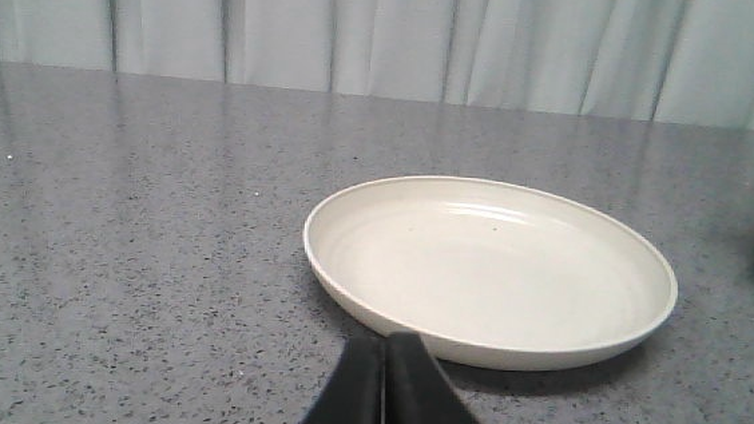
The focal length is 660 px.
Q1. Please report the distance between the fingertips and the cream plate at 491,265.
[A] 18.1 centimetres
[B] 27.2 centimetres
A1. [B] 27.2 centimetres

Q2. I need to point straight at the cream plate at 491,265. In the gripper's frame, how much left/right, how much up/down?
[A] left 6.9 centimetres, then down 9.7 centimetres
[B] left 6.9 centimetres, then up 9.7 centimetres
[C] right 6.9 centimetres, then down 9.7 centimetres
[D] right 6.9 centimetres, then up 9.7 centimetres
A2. [C] right 6.9 centimetres, then down 9.7 centimetres

